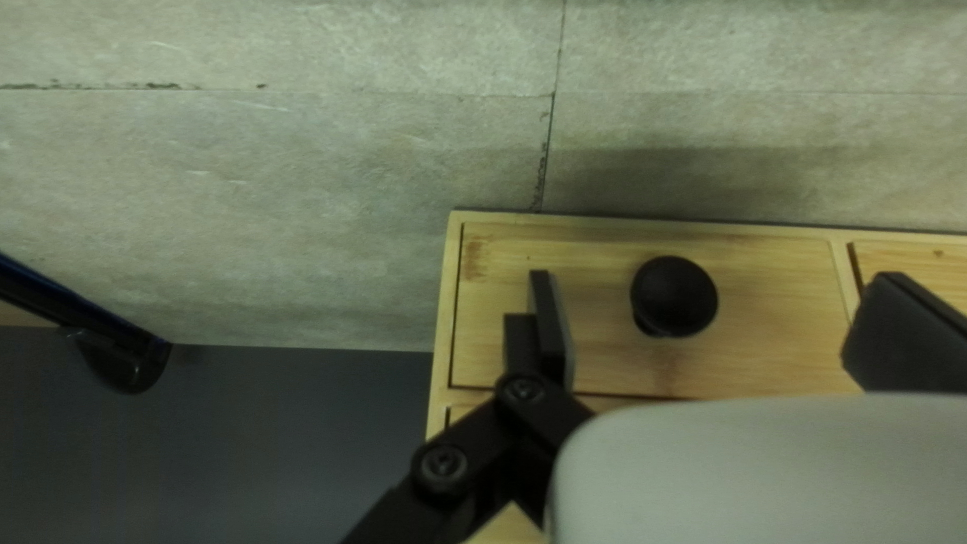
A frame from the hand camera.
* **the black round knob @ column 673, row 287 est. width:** 3.0 cm.
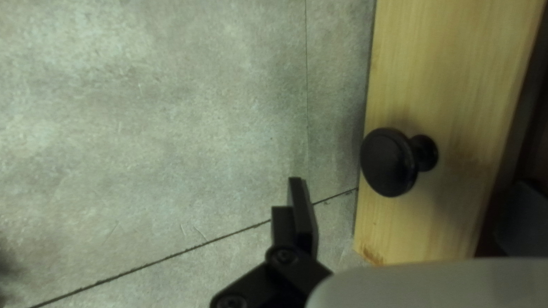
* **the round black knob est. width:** 3.1 cm.
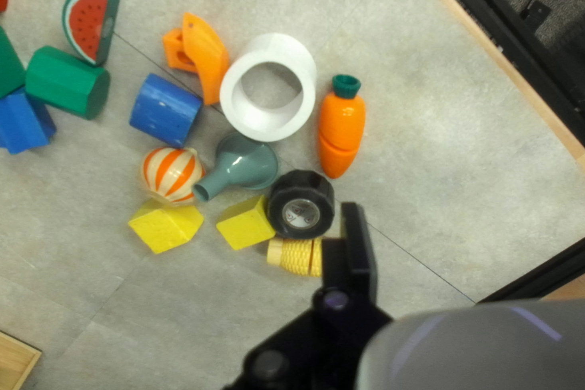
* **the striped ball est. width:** 4.4 cm.
